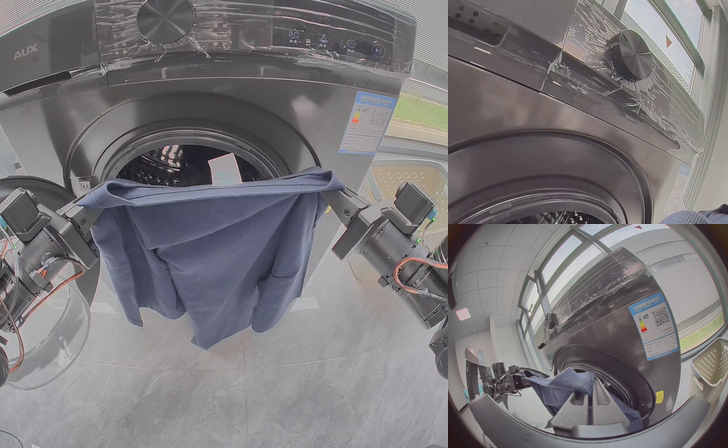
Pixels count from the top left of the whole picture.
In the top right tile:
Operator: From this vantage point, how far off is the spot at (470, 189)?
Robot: around 5.1 inches
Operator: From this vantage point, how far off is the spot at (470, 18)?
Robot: around 4.6 inches
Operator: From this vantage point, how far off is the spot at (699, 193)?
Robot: around 76.1 inches
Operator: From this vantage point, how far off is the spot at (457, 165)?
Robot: around 4.8 inches
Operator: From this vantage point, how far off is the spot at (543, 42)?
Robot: around 5.7 inches
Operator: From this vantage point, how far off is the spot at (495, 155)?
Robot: around 5.5 inches
